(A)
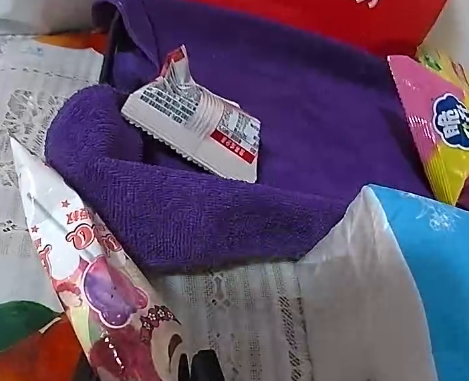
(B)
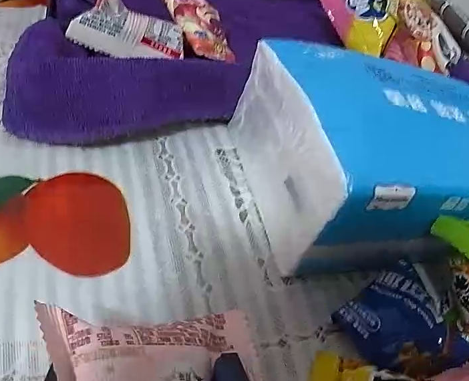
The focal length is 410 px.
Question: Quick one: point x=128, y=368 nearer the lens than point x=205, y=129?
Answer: yes

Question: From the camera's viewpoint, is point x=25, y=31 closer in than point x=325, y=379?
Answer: no

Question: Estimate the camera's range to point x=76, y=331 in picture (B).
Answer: Looks like 3.5 inches.

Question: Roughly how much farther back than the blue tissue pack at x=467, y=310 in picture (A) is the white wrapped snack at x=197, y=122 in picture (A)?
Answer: 2.9 inches, approximately.

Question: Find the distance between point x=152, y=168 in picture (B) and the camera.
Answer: Roughly 7.0 inches.

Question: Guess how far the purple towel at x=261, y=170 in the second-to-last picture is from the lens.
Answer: 8.2 inches or so.

